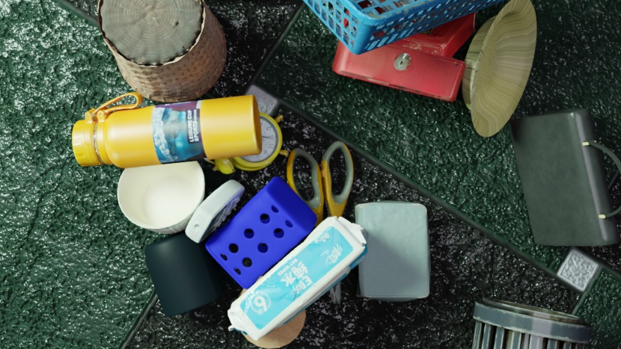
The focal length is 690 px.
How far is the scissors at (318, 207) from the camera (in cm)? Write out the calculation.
Opposite edges: (333, 142), (333, 303)
Physical size across the view: about 22.1 cm
Size in pixels = 303 - 142 = 161 px
Depth = focal length * physical size / size in pixels = 690 * 22.1 / 161 = 94.7 cm
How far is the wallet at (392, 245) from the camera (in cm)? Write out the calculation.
Opposite edges: (392, 201), (392, 301)
Physical size across the view: about 13.4 cm
Size in pixels = 301 - 201 = 100 px
Depth = focal length * physical size / size in pixels = 690 * 13.4 / 100 = 92.5 cm
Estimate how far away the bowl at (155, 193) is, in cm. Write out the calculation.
Opposite edges: (117, 197), (204, 197)
Physical size across the view: about 11.5 cm
Size in pixels = 204 - 117 = 87 px
Depth = focal length * physical size / size in pixels = 690 * 11.5 / 87 = 91.2 cm
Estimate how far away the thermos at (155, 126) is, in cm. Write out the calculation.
Opposite edges: (71, 137), (260, 118)
Physical size across the view: about 24.0 cm
Size in pixels = sqrt((260 - 71)^2 + (137 - 118)^2) = 190 px
Depth = focal length * physical size / size in pixels = 690 * 24.0 / 190 = 87.2 cm
